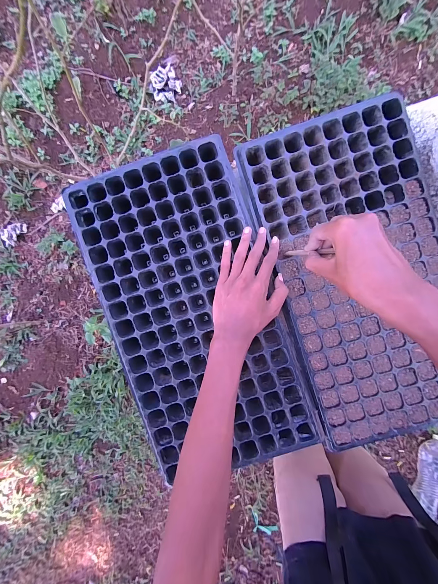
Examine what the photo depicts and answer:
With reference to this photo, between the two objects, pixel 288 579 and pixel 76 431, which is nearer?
pixel 288 579

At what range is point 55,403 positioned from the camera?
1.205 metres

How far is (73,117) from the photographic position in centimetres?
118.8

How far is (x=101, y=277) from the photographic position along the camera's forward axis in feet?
1.283

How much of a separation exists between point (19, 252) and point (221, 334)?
1.419 metres

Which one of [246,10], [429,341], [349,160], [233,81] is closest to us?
[429,341]

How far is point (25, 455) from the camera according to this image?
1.233 metres

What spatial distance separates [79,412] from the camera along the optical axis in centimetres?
119.8

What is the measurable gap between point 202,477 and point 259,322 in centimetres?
19.5

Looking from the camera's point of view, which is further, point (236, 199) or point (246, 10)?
point (246, 10)

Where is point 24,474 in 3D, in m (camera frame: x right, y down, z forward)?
(-1.020, 0.961, 1.243)

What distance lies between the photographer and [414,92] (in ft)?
3.609

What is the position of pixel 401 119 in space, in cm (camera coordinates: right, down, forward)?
(28.5, -27.0, 37.0)

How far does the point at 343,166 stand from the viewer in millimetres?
390

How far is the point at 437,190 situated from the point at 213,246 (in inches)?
15.88

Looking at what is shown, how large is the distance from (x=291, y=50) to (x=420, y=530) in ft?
5.325

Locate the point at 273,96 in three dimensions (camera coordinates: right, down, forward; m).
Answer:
(0.237, -0.847, 1.023)

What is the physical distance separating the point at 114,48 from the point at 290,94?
890mm

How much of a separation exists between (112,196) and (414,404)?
0.587 m

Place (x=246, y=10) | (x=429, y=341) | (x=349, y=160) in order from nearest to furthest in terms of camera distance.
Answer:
(x=429, y=341), (x=349, y=160), (x=246, y=10)

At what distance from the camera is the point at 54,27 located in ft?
3.845

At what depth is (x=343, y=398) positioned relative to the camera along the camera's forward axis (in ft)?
1.257

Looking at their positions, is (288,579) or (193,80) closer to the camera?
(288,579)
